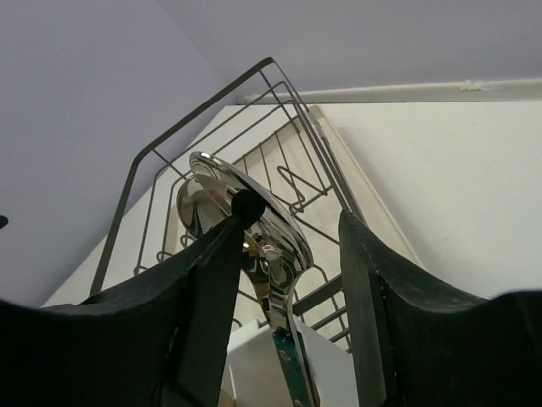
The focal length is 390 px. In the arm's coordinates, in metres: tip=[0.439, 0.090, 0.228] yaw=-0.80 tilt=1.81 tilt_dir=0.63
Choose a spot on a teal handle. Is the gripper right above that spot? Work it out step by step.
Teal handle: pixel (293, 367)
Where the gripper would land: below the image
Error right in the image ≈ -0.030 m
Error up in the image ≈ -0.024 m (as if seen from straight overhead; perspective puts the point's pixel above the landing spot)
Image right, in the arm's axes = (cos(yaw), sin(yaw)) = (cos(-0.80), sin(-0.80)) = (0.697, -0.717)
Image up, in the arm's axes = (-sin(yaw), cos(yaw)) = (0.717, 0.697)
Move = error right × image right + error up × image up = -0.030 × (0.697, -0.717) + (-0.024) × (0.717, 0.697) = (-0.038, 0.005) m
New position = tip + move = (0.439, 0.090) + (-0.038, 0.005) = (0.401, 0.095) m
Length of the move = √((-0.038)² + 0.005²) = 0.038 m
Lined up (within 0.02 m)? 0.038 ≥ 0.02, so no
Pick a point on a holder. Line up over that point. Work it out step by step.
Holder: pixel (253, 367)
Where the gripper would land: below the image
Error right in the image ≈ -0.074 m
Error up in the image ≈ 0.002 m
Image right, in the arm's axes = (cos(yaw), sin(yaw)) = (cos(-0.80), sin(-0.80)) = (0.697, -0.717)
Image up, in the arm's axes = (-sin(yaw), cos(yaw)) = (0.717, 0.697)
Move = error right × image right + error up × image up = -0.074 × (0.697, -0.717) + 0.002 × (0.717, 0.697) = (-0.050, 0.054) m
New position = tip + move = (0.439, 0.090) + (-0.050, 0.054) = (0.389, 0.144) m
Length of the move = √((-0.050)² + 0.054²) = 0.074 m
Lined up before moving (within 0.02 m)? 0.074 ≥ 0.02, so no
